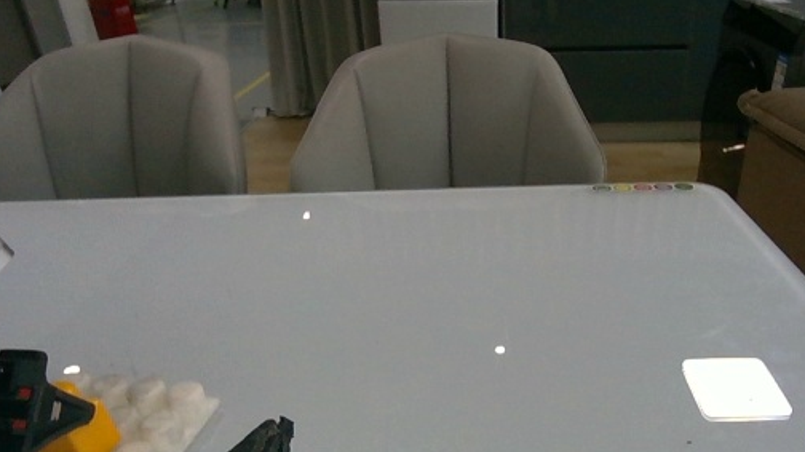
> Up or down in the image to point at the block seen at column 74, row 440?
down
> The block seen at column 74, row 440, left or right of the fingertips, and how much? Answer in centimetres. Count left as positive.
24.9
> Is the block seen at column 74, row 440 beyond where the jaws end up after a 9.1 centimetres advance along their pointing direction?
yes
